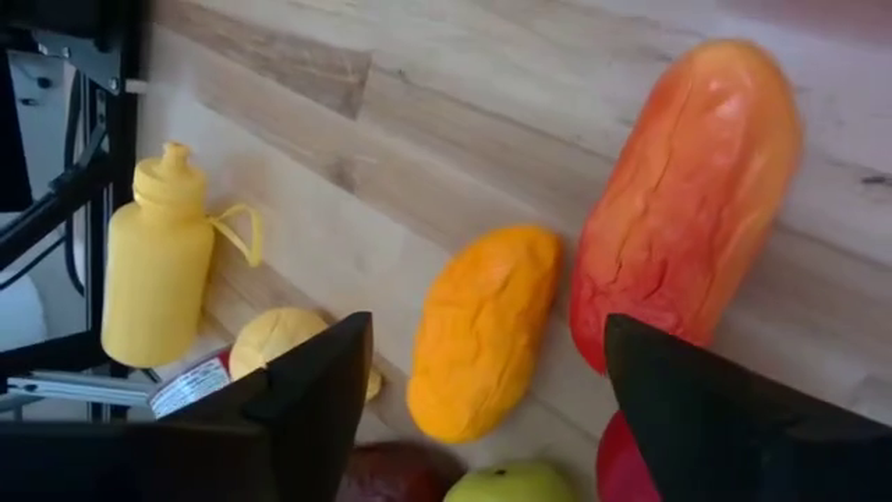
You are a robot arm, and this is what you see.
Input: Along the horizontal axis of the image, is the orange mango left or right of the long red-orange fruit @ <682, 209>?
Output: left
Input: Given a 9 centimetres finger opening, is the orange mango too wide?
Output: no
Input: Direction in the image for moving the orange mango to the long red-orange fruit @ <682, 209>? Answer up or down.
Output: up
